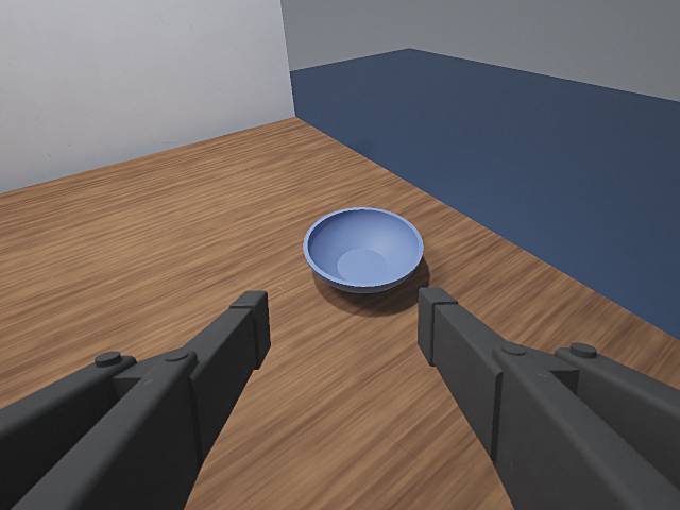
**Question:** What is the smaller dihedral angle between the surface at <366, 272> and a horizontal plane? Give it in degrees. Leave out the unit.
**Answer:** 0

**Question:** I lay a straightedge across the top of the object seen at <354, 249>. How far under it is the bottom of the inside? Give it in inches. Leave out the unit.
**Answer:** 1.4

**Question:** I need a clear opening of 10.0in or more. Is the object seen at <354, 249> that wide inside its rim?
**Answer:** No.

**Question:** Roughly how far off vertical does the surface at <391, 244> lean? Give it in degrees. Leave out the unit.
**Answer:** 51

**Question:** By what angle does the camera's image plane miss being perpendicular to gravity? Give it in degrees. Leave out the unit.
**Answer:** 47

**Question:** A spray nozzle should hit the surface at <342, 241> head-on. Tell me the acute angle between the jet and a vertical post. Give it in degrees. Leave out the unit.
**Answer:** 36

